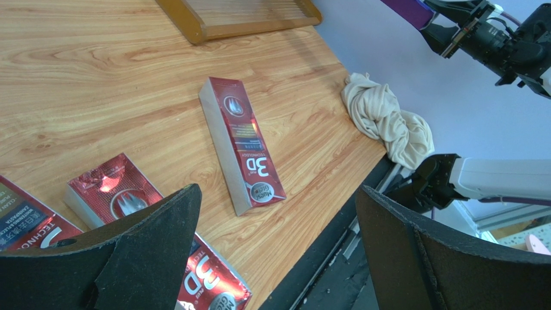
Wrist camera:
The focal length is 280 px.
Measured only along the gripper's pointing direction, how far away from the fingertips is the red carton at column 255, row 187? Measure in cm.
11.3 cm
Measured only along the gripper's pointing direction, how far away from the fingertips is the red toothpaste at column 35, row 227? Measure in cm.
1.1 cm
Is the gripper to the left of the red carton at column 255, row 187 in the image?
no
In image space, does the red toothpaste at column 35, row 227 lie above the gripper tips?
no
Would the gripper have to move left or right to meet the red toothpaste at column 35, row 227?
left
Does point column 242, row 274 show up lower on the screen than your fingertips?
yes
